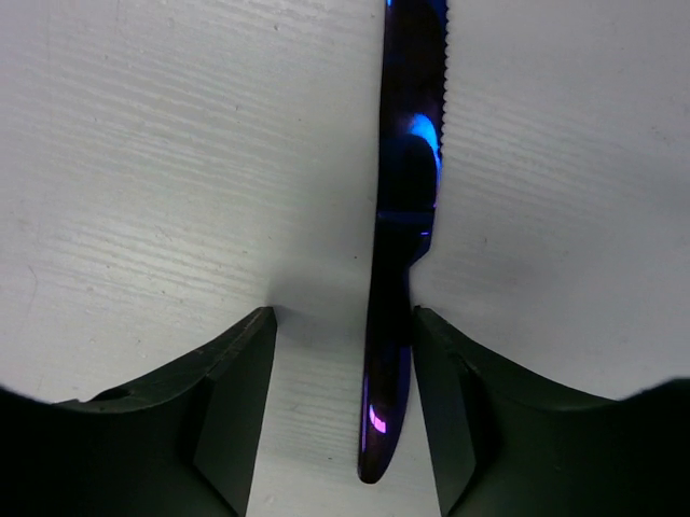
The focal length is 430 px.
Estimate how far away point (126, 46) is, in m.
0.122
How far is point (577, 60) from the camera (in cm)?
12.1
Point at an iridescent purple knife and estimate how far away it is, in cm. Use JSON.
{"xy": [413, 81], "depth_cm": 12.2}
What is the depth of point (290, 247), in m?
0.142
